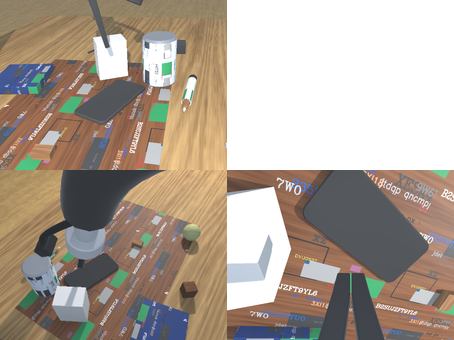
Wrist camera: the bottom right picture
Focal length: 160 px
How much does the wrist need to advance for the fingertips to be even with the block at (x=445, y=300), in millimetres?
Still 94 millimetres.

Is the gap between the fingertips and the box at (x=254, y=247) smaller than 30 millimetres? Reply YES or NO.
NO

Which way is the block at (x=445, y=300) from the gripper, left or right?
Right, no doubt.

